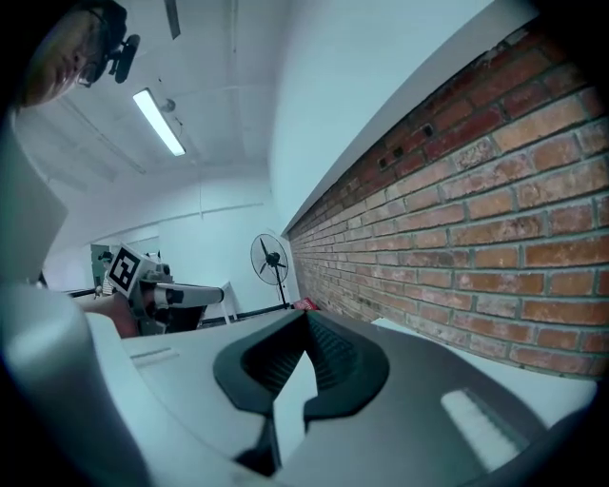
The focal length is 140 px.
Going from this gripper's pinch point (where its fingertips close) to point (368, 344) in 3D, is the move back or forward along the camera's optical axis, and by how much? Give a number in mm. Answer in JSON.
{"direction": "back", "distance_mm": 48}

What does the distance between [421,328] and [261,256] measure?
6.841 feet

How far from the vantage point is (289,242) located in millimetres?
2658

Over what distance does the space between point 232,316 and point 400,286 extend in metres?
2.89

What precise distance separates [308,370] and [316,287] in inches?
44.94

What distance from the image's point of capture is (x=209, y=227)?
2.40 m

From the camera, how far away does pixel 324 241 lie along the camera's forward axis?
3.629 feet

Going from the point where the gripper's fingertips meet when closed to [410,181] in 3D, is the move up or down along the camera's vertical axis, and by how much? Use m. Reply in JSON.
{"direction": "up", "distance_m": 0.238}

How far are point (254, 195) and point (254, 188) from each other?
0.465ft

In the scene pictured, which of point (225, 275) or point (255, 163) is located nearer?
point (225, 275)

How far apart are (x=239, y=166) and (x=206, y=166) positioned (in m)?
0.72

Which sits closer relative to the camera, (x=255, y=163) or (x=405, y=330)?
(x=405, y=330)

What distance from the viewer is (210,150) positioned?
2134 mm

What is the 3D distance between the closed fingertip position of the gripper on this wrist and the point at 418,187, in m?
0.47

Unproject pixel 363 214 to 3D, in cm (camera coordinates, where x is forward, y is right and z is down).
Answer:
(62.3, 25.9, -12.2)

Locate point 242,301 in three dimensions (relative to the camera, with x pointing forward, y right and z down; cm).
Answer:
(245.7, -120.3, 112.8)

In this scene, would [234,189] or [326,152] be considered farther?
[234,189]

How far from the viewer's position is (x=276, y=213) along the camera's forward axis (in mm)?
2489

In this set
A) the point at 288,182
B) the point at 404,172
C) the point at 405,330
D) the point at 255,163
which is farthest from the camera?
the point at 255,163

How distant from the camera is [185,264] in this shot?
2.23 metres

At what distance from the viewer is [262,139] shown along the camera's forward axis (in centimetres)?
213.9

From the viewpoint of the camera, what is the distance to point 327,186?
2.514 ft

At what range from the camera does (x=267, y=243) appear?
2.11 metres

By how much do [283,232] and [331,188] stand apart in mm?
1540

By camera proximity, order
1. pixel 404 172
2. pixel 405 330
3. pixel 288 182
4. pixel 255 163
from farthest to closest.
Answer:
pixel 255 163 > pixel 288 182 > pixel 405 330 > pixel 404 172

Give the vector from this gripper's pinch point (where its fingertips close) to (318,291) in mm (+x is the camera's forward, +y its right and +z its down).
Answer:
(1356, 135, 479)

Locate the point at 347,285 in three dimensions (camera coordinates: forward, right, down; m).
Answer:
(0.852, 0.259, 0.278)
